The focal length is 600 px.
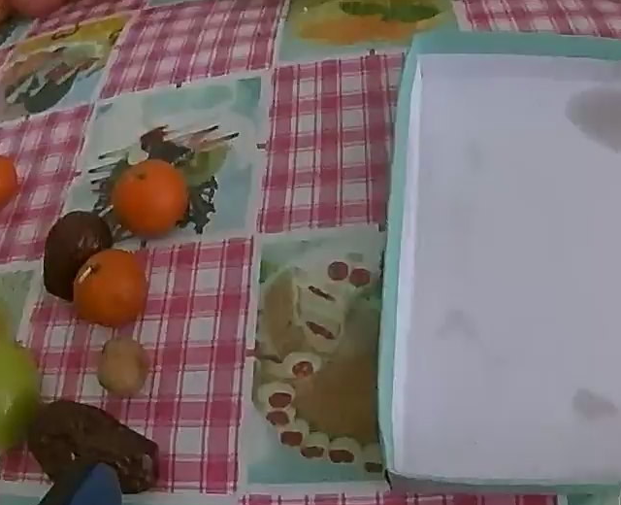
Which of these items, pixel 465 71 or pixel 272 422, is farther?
pixel 465 71

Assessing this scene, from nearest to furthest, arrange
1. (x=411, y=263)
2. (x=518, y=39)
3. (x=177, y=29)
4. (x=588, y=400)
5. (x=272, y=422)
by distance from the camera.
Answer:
(x=588, y=400)
(x=272, y=422)
(x=411, y=263)
(x=518, y=39)
(x=177, y=29)

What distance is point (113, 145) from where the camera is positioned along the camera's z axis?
0.348m

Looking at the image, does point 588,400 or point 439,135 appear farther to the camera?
point 439,135

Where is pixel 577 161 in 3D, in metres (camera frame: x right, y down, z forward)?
(0.131, -0.046, 0.271)

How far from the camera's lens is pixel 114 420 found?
0.734 ft

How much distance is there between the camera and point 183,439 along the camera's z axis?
9.19 inches

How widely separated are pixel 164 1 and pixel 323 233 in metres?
0.290

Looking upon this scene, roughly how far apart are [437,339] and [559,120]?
142 millimetres

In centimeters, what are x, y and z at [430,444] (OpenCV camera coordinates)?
(4.4, 7.1, 21.1)

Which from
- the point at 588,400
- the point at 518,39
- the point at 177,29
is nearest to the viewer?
the point at 588,400

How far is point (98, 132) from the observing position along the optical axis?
35.7 centimetres

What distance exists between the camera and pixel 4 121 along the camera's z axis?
0.391m

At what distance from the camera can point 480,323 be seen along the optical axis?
23.4 centimetres

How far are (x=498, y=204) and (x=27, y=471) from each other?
249 millimetres

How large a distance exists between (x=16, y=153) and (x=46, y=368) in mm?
175

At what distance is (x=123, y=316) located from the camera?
0.259 m

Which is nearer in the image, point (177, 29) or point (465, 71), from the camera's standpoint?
point (465, 71)

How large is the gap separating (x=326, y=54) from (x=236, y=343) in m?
0.189

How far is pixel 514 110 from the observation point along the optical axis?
296mm

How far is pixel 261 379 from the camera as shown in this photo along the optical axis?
24.4 cm

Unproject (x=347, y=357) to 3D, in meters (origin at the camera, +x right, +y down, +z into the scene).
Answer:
(0.015, 0.043, 0.242)

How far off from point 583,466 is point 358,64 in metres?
0.250
